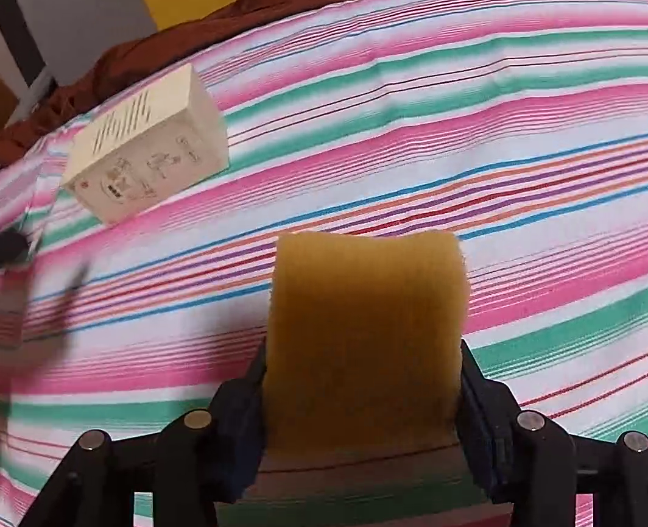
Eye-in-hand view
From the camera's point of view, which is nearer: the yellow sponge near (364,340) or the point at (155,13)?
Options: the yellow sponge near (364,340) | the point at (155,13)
the yellow sponge near (364,340)
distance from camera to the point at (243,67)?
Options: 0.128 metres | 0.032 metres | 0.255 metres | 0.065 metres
0.255 metres
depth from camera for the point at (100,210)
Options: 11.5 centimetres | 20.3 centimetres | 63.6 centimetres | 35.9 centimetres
20.3 centimetres
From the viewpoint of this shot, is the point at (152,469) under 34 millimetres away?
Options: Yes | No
No
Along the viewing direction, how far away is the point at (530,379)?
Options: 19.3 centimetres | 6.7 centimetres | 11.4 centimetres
11.4 centimetres
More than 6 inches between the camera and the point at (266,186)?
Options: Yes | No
Yes
